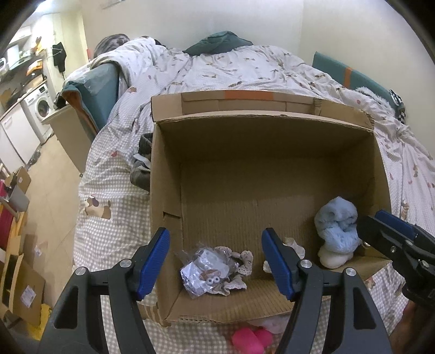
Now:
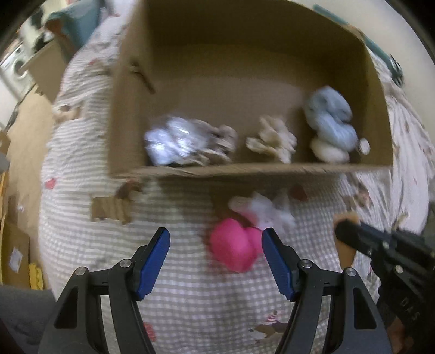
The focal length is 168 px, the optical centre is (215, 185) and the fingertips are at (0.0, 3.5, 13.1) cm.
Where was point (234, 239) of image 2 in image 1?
[248, 343]
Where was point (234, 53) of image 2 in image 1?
[250, 169]
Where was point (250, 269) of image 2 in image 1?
out of view
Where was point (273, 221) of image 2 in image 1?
[280, 326]
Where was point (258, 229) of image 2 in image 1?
[267, 331]
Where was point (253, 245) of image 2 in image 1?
[264, 345]
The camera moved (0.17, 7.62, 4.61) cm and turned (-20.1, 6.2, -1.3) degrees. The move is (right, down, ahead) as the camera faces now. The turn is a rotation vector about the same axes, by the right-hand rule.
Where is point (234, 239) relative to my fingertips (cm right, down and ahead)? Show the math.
In image 1: (248, 343)
Lens distortion: too large to triangulate
Depth by eye: about 12.5 cm
Right of the camera: about 1.5 cm
Down from the camera: about 4.2 cm
From the fingertips = (right, down, depth) - fingertips = (1.5, 4.2, 12.5) - (0.0, 3.5, 13.1) = (1.5, 0.7, -0.6) cm
Is that point where the fingertips would close? yes
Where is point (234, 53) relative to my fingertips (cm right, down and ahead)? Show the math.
In image 1: (250, 169)
Lens distortion: too large to triangulate
Depth by eye: about 17.4 cm
Right of the camera: about 2.5 cm
Down from the camera: about -17.8 cm
From the fingertips = (right, down, depth) - fingertips = (2.5, -17.8, 17.4) - (0.0, 3.5, 13.1) = (2.5, -21.3, 4.3) cm
Is that point where the fingertips would close? no
